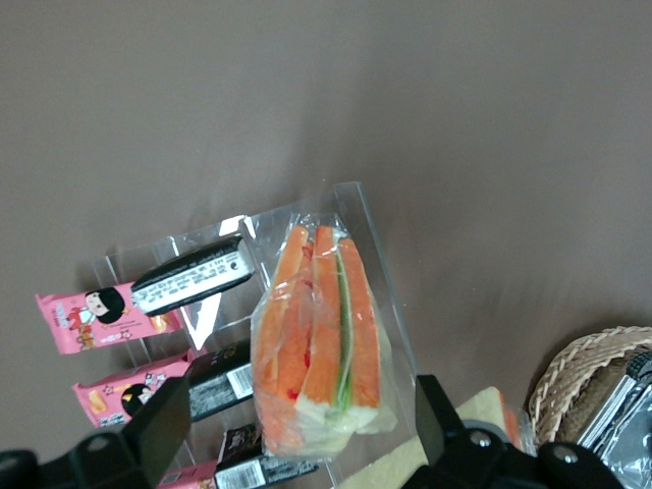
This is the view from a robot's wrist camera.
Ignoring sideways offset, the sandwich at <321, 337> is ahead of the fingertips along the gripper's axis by 0.3in.
